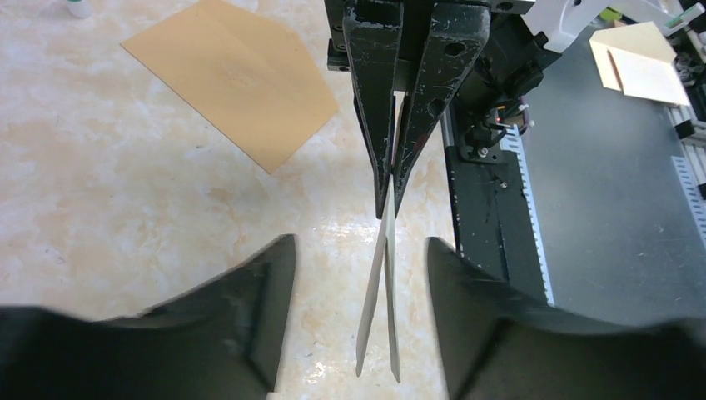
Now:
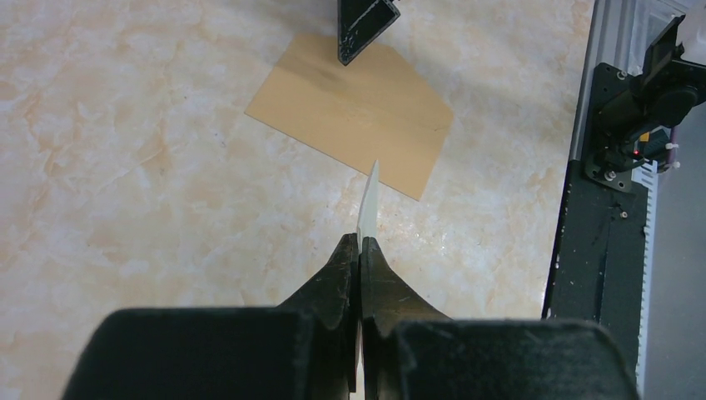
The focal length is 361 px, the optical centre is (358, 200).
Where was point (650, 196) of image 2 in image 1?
[520, 158]
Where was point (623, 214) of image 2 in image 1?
[504, 184]
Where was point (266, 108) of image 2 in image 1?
[106, 196]
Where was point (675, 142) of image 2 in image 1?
[525, 102]
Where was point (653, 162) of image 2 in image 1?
[514, 126]
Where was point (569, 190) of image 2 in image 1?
[452, 177]
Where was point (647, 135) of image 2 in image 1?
[503, 105]
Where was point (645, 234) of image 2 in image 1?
[525, 195]
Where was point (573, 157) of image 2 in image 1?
[447, 143]
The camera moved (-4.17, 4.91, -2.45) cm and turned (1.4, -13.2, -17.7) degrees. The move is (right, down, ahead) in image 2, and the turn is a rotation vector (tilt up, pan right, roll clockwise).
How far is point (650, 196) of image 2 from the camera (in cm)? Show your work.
Same point in image 1: (520, 158)
Lens distortion: small
Without the rotation = (520, 158) rotated by (-1.4, 13.2, 17.7) degrees = (637, 234)
Shift in y = 234 - 196 = 38 px
Pixels from centre = 234 - 200 = 34 px
Depth = (focal length * move down - pixels from centre * move ahead) / shift = (361 * 4.91 - 34 * (-2.45)) / 38 = (1772.51 - (-83.3)) / 38 = 1855.81 / 38 = 48.8 cm
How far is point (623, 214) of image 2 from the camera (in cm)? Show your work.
Same point in image 1: (504, 184)
Lens distortion: small
Without the rotation = (504, 184) rotated by (-1.4, 13.2, 17.7) degrees = (608, 256)
Shift in y = 256 - 214 = 42 px
Pixels from centre = 256 - 200 = 56 px
Depth = (focal length * move down - pixels from centre * move ahead) / shift = (361 * 4.91 - 56 * (-2.45)) / 42 = (1772.51 - (-137.2)) / 42 = 1909.71 / 42 = 45.5 cm
